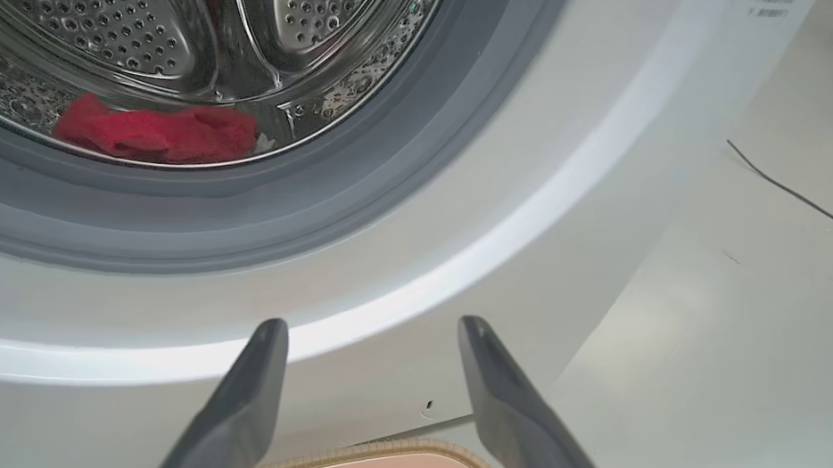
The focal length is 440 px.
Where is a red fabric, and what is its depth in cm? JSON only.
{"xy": [201, 135], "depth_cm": 25.7}
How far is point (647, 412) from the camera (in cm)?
48.4
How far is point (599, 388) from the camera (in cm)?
50.2
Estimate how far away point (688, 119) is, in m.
0.214
